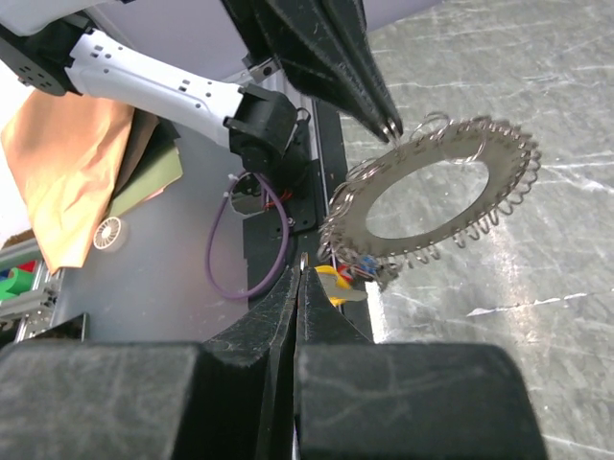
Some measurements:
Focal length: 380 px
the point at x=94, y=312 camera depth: 0.60 m
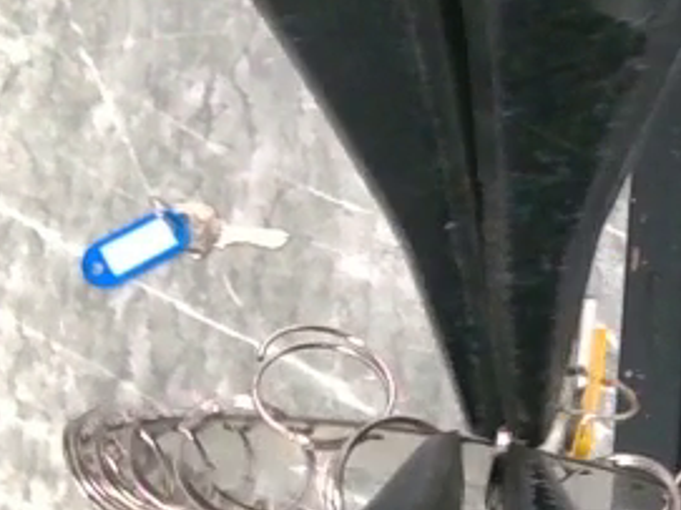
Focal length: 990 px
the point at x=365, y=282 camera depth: 0.45 m
